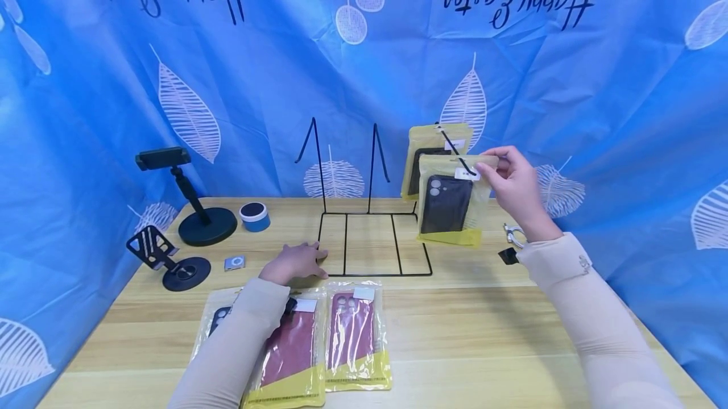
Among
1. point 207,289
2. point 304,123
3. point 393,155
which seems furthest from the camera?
point 393,155

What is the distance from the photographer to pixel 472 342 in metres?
0.461

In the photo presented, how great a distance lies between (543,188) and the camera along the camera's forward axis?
73.5 centimetres

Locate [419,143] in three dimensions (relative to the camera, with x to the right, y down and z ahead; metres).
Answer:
(0.110, -0.137, 0.526)

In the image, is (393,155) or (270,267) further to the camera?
(393,155)

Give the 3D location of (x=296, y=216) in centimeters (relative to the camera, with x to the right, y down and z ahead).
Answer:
(-18.2, 3.6, 70.7)

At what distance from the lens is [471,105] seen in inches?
23.81

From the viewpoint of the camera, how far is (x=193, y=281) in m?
0.542

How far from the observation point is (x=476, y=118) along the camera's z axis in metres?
0.624

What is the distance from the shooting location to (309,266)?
1.598 feet

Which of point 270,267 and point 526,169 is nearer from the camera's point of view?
point 526,169

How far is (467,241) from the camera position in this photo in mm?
499

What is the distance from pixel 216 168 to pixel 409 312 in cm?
61.2

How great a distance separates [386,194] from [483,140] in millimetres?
304

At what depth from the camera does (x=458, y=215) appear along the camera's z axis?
0.475m

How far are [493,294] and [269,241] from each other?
20.25 inches

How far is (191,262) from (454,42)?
2.410 ft

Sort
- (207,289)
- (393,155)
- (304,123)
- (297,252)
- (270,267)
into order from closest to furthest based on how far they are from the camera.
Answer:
(270,267) < (297,252) < (207,289) < (304,123) < (393,155)

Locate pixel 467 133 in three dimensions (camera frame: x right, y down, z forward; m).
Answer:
(0.202, -0.155, 0.517)

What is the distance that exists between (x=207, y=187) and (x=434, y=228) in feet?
2.108

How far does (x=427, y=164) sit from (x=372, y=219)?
0.299 meters

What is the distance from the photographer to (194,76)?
52.5 cm
